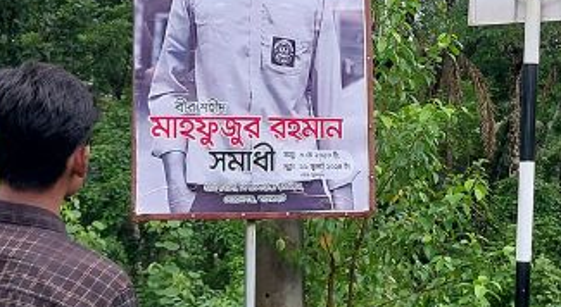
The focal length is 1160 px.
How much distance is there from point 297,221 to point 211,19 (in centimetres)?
102

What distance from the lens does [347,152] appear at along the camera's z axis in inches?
149

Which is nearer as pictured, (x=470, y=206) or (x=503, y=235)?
(x=470, y=206)

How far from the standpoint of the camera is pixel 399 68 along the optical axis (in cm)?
460

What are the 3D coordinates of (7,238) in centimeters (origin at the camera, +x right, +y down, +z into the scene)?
(-46, 15, 206)

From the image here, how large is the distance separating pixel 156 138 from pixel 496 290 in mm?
1949

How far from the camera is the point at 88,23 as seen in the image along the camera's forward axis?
44.3 ft

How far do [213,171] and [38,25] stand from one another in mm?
10752

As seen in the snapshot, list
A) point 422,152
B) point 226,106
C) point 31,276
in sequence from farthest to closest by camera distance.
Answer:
point 422,152
point 226,106
point 31,276

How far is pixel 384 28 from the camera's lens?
4.53 m

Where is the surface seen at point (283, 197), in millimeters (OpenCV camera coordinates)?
(12, 139, 3682)

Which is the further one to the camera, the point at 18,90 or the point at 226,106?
the point at 226,106

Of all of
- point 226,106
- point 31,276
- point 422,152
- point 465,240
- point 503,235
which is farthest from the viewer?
point 503,235

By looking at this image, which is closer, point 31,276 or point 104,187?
point 31,276

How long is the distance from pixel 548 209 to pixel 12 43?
6491 mm

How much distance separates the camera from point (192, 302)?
486 centimetres

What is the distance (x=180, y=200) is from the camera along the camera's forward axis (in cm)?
358

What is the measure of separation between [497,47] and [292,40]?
8.69 meters

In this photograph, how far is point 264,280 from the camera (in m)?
4.35

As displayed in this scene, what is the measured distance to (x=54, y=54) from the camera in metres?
13.6

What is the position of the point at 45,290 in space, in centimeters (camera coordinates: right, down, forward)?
(-39, 23, 201)

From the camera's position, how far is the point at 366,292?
4577 mm

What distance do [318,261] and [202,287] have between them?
74cm
